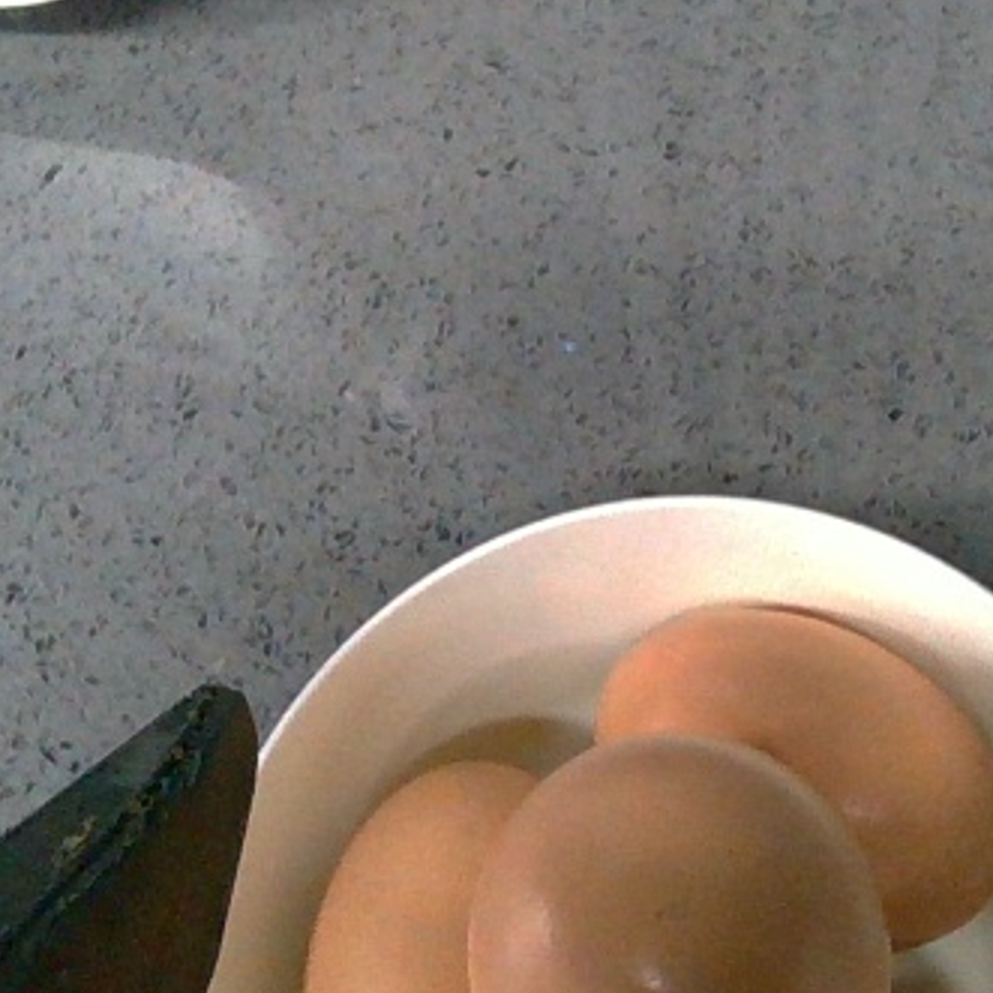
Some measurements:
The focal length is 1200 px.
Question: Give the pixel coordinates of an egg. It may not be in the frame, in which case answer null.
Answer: column 679, row 931

